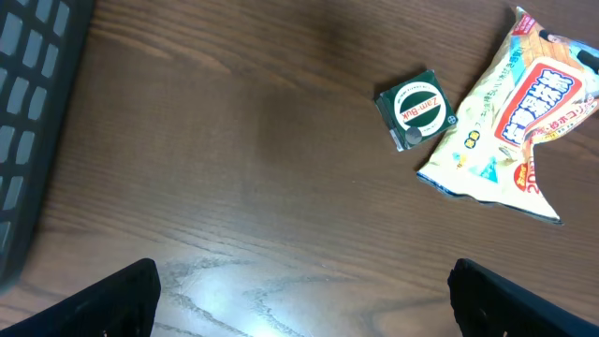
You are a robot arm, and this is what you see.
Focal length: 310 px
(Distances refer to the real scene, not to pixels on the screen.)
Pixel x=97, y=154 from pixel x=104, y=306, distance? As the crow flies, pixel x=97, y=154 to pixel x=104, y=306 is 270 millimeters.
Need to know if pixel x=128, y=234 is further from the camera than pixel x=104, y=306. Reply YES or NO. YES
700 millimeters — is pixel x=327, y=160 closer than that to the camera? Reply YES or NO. YES
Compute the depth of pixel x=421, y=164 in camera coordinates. Pixel x=421, y=164 sits 328 millimeters from the camera.
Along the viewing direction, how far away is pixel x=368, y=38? Pixel x=368, y=38 has a depth from the camera of 331 millimeters.
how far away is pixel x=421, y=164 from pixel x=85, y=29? Going straight from pixel x=85, y=29 to pixel x=421, y=164 covers 368 millimeters.
